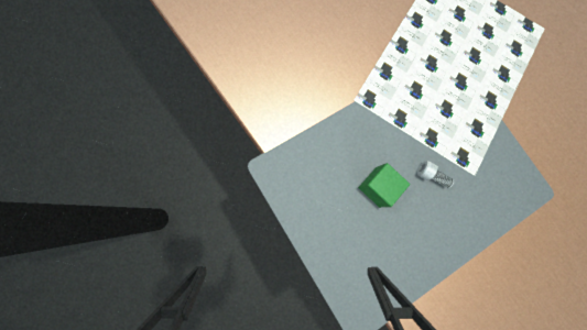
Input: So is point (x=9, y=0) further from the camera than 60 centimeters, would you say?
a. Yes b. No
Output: a
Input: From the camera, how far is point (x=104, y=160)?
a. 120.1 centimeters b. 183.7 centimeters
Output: a
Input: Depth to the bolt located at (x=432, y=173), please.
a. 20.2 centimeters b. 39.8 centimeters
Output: b
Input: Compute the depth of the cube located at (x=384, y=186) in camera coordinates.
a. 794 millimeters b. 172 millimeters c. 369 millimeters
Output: c
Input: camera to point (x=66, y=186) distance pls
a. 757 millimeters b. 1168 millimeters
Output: b
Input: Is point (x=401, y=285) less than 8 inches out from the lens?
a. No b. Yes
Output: a
